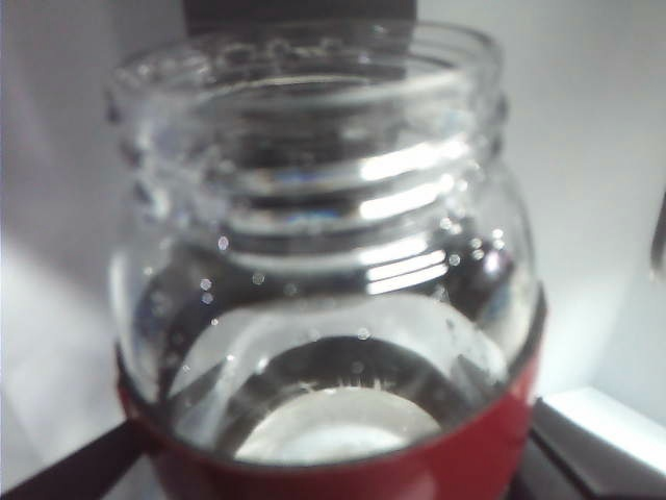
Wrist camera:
Depth reading at the spot at pixel 604,147? Use a full sentence. -> The spot at pixel 604,147 appears at a camera distance of 23.6 centimeters.
Looking at this photo, what's the depth of the spot at pixel 599,28? Use a full sentence. -> Measured from the camera, the spot at pixel 599,28 is 20.9 centimeters away.
Is the spot at pixel 582,129 more than 9.5 centimeters from where the picture was taken? -> Yep
